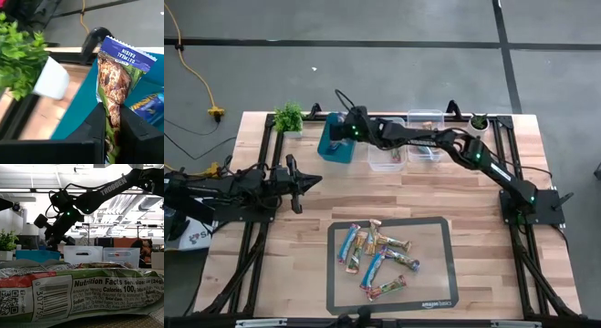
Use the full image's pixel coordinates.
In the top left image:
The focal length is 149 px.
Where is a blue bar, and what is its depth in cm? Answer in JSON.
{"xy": [152, 102], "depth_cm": 16.7}
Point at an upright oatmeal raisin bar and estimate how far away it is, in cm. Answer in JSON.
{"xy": [117, 78], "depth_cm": 10.2}
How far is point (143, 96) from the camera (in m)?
0.192
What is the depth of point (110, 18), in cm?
163.8
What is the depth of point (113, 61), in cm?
11.0
